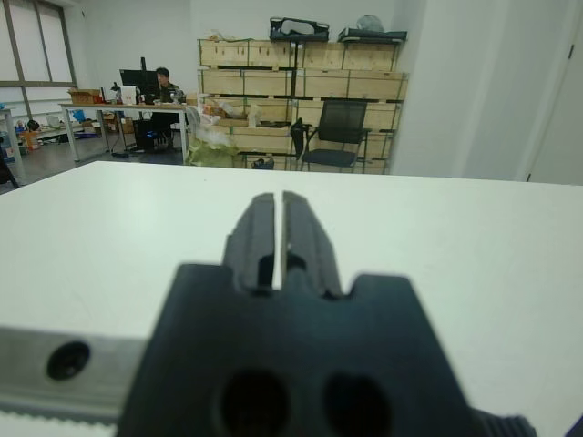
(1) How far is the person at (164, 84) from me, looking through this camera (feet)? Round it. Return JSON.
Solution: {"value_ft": 12}
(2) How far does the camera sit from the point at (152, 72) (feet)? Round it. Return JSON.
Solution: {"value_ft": 12}
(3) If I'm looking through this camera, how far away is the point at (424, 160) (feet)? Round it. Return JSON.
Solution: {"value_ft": 9}
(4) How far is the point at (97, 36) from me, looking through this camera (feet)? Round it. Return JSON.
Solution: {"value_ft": 13}
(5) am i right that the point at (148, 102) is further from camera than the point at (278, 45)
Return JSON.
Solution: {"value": true}
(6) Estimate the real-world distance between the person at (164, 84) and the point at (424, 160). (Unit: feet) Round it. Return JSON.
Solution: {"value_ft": 11}
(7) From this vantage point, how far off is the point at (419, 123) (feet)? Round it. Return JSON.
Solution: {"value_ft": 9}
